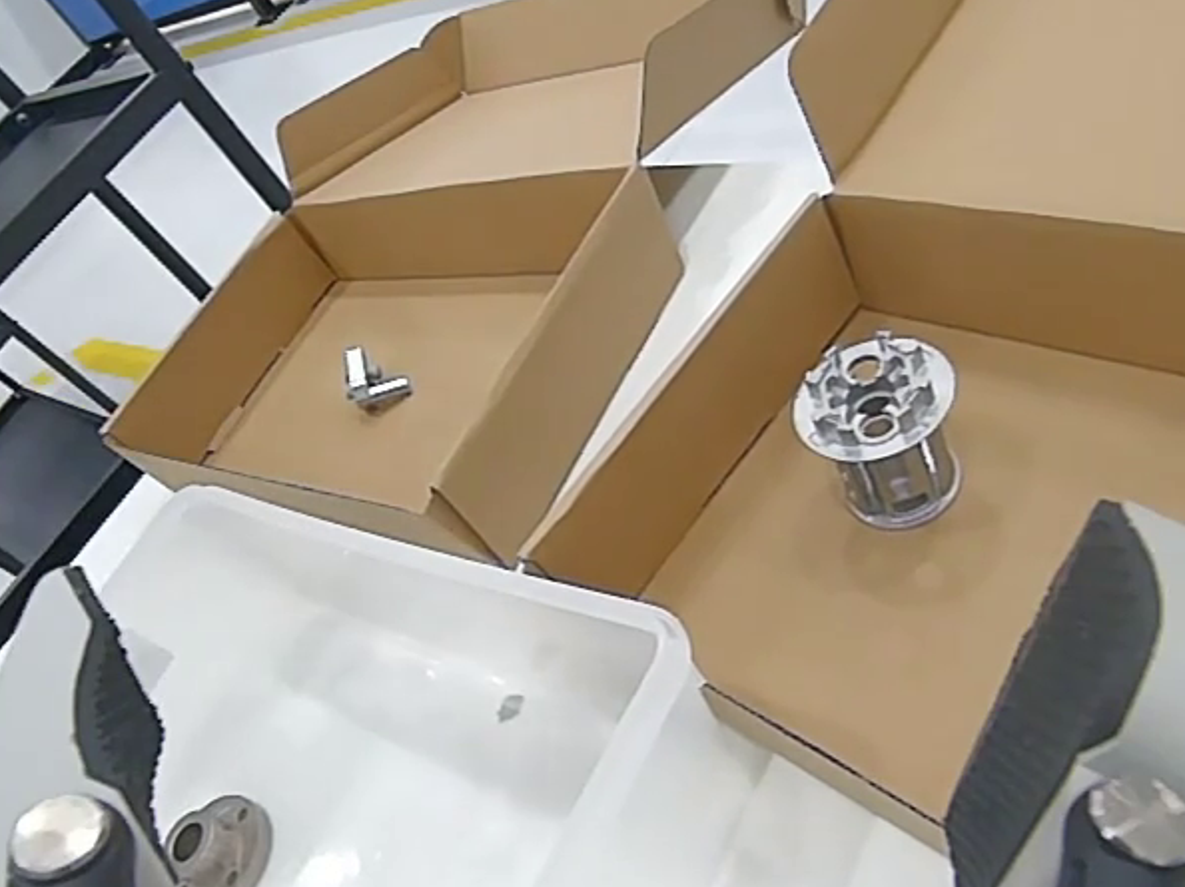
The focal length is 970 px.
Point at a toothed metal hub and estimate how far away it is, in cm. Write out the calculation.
Location: (870, 409)
Endpoints: (799, 435), (941, 429)
Size in the image = sqrt((941 - 799)^2 + (435 - 429)^2) = 142 px
Real size ≈ 4.9 cm
Depth = focal length * real size / size in the image = 970 * 4.9 / 142 = 33.5 cm
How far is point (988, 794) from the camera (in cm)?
9.2
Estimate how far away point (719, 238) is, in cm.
52.4
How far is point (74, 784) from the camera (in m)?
0.082
